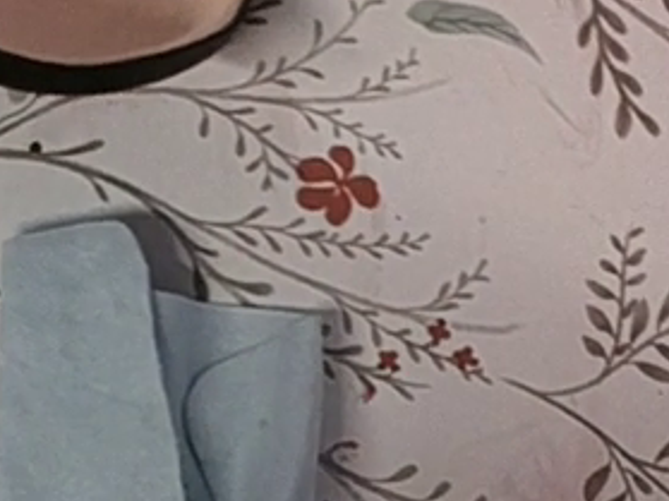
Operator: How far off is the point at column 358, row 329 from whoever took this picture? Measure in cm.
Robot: 14.1 cm.
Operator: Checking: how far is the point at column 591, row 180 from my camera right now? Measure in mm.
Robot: 139 mm.
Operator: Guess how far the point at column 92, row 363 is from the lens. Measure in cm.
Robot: 14.1 cm.
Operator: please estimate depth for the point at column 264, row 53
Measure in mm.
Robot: 149 mm.
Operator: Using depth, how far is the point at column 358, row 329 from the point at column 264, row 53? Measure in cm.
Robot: 5.3 cm.
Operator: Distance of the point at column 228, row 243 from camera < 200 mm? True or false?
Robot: True.
